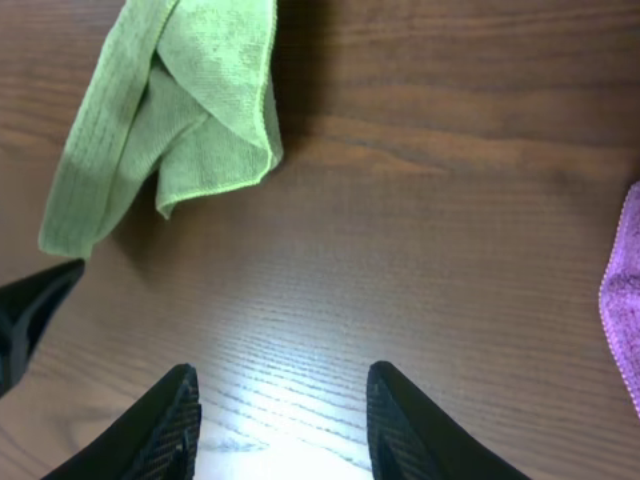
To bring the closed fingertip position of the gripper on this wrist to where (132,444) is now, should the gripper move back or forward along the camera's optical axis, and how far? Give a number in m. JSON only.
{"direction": "back", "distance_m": 0.036}

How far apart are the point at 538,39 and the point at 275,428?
0.267m

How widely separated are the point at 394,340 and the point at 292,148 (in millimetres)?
132

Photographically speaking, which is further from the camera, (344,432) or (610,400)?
(344,432)

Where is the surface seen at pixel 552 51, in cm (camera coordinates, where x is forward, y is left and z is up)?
(23.3, -11.9, 9.7)

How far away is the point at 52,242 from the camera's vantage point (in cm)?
27.7

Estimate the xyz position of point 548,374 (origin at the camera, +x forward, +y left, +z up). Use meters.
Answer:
(0.228, -0.114, -0.067)

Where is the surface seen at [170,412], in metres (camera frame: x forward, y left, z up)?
(0.070, 0.025, -0.029)

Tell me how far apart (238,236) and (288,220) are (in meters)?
0.038

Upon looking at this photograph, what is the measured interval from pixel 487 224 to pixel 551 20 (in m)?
0.109

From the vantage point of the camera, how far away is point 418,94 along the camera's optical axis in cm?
25.2

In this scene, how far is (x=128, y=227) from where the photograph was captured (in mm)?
314

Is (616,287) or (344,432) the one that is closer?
(616,287)

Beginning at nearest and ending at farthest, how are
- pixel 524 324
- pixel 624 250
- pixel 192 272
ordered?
pixel 624 250
pixel 524 324
pixel 192 272

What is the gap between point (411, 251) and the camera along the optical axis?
251mm

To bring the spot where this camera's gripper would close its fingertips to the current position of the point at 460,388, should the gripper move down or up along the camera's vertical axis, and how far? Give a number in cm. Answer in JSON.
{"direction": "down", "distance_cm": 4.5}

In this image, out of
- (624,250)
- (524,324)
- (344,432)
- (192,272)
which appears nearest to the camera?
(624,250)

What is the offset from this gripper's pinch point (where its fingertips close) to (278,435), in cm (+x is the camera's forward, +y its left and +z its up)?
(17.7, 1.7, -8.9)

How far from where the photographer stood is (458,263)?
0.798 ft

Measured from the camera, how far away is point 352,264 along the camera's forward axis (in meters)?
0.261

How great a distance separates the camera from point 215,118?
0.276 metres

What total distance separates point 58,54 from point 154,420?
1.272ft

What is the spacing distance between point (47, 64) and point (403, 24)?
0.297 meters

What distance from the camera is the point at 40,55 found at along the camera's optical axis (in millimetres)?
350

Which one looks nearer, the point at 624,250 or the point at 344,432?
the point at 624,250

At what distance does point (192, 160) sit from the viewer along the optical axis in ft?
0.928

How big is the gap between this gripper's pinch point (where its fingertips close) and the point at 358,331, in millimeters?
168
